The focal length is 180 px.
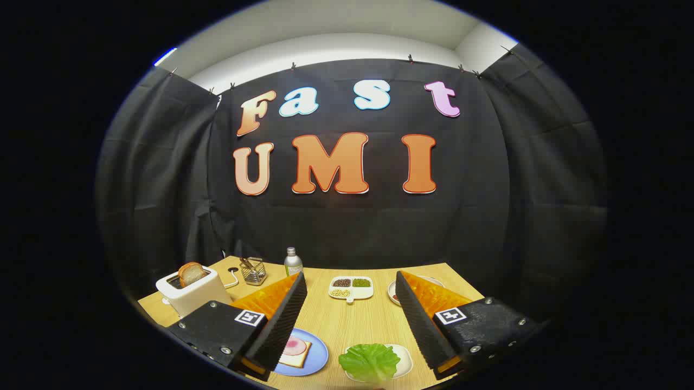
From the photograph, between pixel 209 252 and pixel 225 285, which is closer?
pixel 225 285

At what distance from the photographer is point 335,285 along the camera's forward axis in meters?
0.58

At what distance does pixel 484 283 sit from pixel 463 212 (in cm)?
56.0

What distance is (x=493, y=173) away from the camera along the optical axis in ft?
2.31

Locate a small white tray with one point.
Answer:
(404, 362)

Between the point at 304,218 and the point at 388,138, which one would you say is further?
the point at 304,218

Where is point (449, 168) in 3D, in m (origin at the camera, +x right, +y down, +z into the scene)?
(0.463, -0.183, 0.747)

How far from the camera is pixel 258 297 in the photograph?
91 millimetres

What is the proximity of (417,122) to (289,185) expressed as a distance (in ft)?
2.40

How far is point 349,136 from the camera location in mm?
773

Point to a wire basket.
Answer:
[253,271]

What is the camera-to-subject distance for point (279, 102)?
820 millimetres

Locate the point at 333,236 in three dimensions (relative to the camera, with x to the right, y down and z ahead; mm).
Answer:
(-92, 189, 837)

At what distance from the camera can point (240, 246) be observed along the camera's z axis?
3.261 ft

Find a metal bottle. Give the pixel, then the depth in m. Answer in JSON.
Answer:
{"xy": [294, 262], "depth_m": 0.538}

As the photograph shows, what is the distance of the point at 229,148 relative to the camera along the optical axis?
2.962 feet

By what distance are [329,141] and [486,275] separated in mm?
1215

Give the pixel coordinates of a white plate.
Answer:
(434, 282)

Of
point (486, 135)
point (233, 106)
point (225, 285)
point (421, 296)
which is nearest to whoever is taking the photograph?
point (421, 296)

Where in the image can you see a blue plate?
[317, 355]

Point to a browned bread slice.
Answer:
(191, 274)

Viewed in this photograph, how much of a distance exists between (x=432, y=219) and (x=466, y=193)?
232 mm

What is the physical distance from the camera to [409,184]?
0.77 meters
